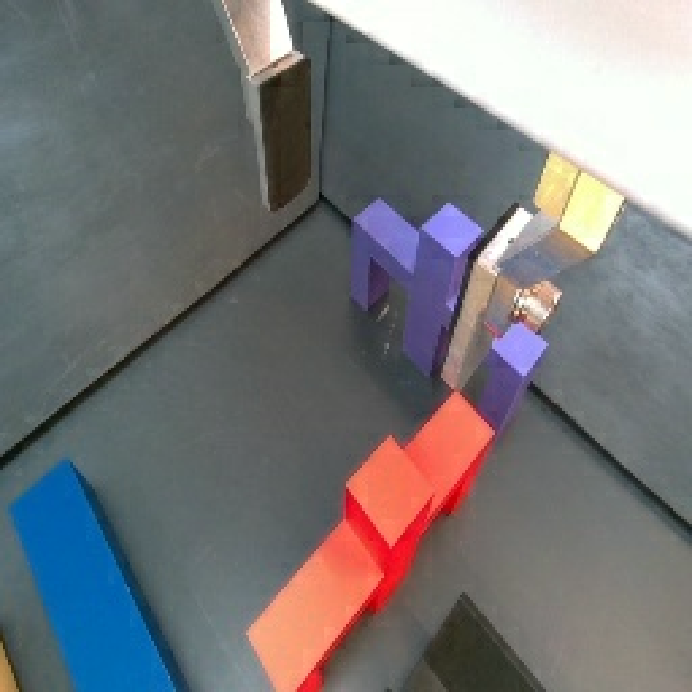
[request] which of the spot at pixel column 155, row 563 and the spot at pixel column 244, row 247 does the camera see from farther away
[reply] The spot at pixel column 244, row 247
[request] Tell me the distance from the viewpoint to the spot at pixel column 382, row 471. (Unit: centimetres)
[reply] 20.0 cm
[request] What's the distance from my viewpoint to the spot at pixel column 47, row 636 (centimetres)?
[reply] 25.7 cm
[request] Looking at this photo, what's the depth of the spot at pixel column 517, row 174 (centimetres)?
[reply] 33.5 cm
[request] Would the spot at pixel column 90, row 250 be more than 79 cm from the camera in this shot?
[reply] No
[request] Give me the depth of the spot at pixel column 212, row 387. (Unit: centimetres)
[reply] 34.0 cm
